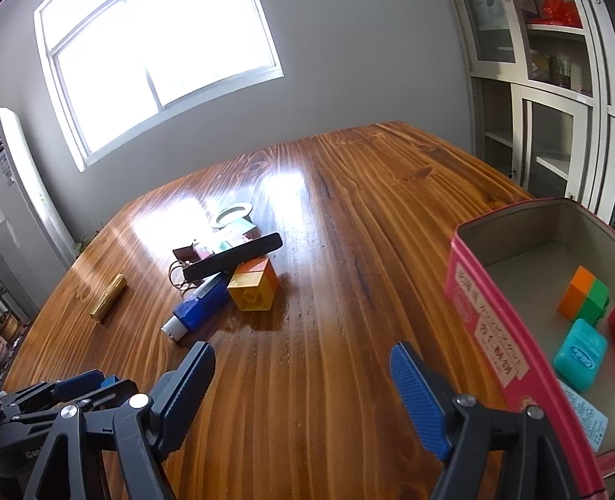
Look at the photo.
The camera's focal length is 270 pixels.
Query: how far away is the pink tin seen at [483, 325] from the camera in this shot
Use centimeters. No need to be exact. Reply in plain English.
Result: Relative to the camera, the pink tin seen at [483, 325] sits at a depth of 14cm.
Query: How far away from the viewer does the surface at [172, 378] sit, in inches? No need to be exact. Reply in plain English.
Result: From the viewpoint of this photo, the surface at [172, 378] is 3in away.
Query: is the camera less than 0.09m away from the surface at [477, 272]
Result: No.
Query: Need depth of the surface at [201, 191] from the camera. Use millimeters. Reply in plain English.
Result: The camera is separated from the surface at [201, 191] by 608mm.
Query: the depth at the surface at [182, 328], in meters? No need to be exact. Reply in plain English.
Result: The estimated depth of the surface at [182, 328] from the camera is 0.23m.
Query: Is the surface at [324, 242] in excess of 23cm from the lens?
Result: Yes.
